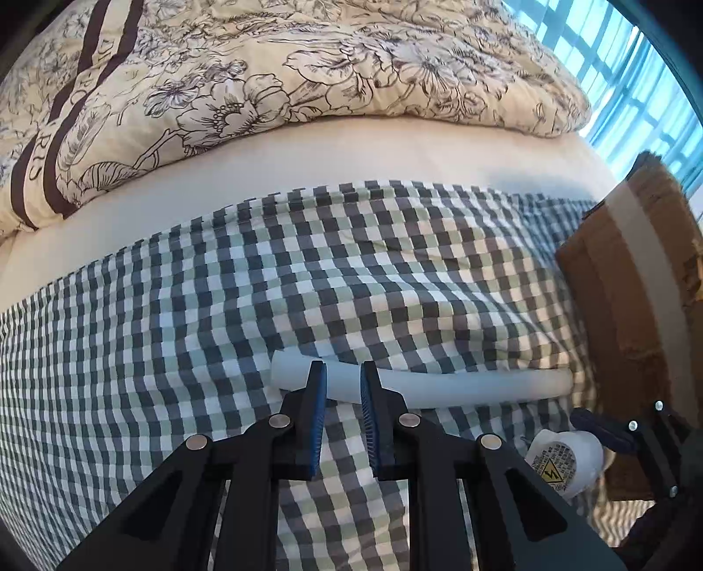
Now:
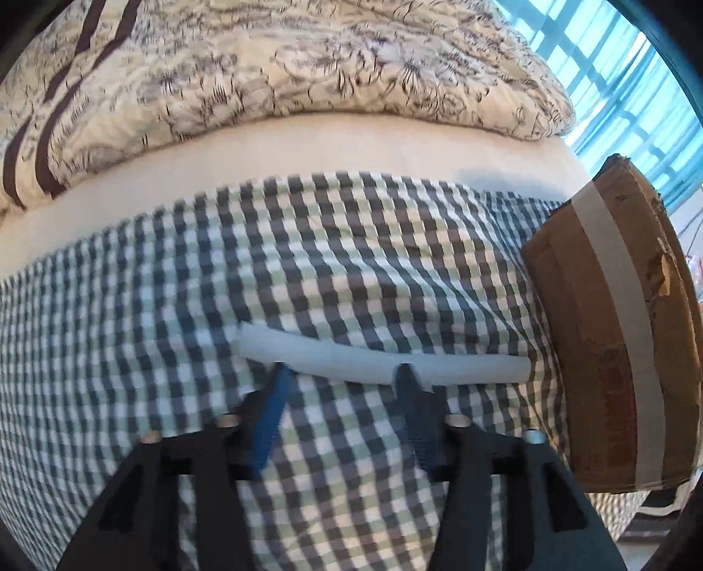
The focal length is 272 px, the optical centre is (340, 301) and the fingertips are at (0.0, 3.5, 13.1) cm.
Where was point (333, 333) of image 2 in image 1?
[373, 358]
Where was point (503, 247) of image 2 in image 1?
[540, 254]
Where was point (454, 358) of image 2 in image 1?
[495, 374]
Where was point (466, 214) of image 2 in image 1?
[502, 220]
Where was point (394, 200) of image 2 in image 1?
[429, 209]
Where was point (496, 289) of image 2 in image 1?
[536, 300]
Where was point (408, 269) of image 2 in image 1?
[447, 283]
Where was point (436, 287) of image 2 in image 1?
[477, 301]
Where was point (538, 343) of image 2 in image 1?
[577, 353]
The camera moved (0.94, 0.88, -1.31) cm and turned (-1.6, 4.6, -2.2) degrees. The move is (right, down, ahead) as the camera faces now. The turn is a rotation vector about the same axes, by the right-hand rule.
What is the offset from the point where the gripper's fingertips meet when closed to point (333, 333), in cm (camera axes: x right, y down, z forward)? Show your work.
In image 1: (373, 358)
Lens distortion: small
With the camera's turn undone = (373, 358) rotated by (1.6, -4.6, 2.2) degrees = (349, 351)
Shift in y = 351 - 333 = 18 px
Pixels from centre = 351 - 301 = 50 px
Depth = (focal length · move down - pixels from centre · move ahead) / shift = (272 · 0.88 - 50 · (-1.31)) / 18 = (239.36 - (-65.5)) / 18 = 304.86 / 18 = 16.9 cm
Right of the camera = (x - centre x) · depth / focal length = (333 - 340) · 16.9 / 272 = -0.4 cm
Down from the camera = (y - centre y) · depth / focal length = (333 - 301) · 16.9 / 272 = 2.0 cm
Offset = (right, down, depth) - fingertips = (-0.4, 2.0, 16.9) - (0.0, 3.5, 13.1) = (-0.4, -1.5, 3.8) cm
Is that point where the fingertips would close? no
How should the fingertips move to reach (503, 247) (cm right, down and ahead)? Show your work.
In image 1: (540, 254)
Lens distortion: too large to triangulate
Depth ≈ 19.9 cm
Right of the camera ≈ 14.0 cm
Down from the camera ≈ -4.6 cm
Offset = (right, down, depth) - fingertips = (14.0, -4.6, 19.9) - (0.0, 3.5, 13.1) = (14.0, -8.1, 6.8) cm
Is that point where the fingertips would close? no
